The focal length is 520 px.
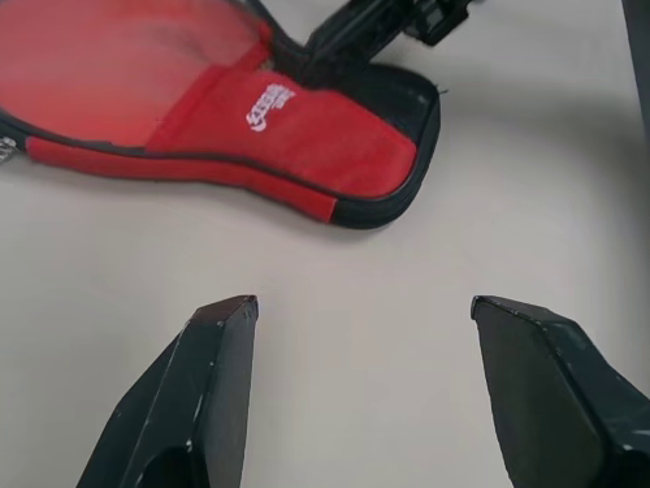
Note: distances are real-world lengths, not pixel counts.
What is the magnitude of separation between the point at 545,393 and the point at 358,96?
0.229 meters

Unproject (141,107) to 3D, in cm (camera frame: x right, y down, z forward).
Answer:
(-9.2, -6.8, 25.8)

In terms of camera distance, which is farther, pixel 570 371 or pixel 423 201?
pixel 423 201

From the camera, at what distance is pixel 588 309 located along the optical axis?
0.235 m

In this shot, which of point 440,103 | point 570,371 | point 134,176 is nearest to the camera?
point 570,371

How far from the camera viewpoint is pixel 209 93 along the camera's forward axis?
26.1 cm

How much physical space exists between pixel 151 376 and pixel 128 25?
285 millimetres

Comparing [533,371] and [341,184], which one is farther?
[341,184]

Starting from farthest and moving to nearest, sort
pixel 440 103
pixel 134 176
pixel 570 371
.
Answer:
pixel 440 103 → pixel 134 176 → pixel 570 371

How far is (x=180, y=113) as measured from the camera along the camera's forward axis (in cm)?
25.2

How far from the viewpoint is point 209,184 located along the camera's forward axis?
0.242 metres

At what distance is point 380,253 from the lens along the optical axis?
23.3cm

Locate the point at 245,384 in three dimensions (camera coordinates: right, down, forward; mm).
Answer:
(-14, 24, 86)

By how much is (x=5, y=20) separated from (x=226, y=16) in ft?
0.396

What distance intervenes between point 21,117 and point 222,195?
0.104 meters

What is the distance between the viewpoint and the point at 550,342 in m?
0.074

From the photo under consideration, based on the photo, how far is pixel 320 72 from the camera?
274mm

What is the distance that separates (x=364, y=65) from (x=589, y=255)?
0.512 ft

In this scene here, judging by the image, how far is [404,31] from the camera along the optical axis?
278 mm

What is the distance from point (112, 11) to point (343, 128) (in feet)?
0.534

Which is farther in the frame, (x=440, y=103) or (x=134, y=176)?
(x=440, y=103)

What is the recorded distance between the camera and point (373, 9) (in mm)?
263

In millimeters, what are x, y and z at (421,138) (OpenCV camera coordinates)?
(49, -53, 263)
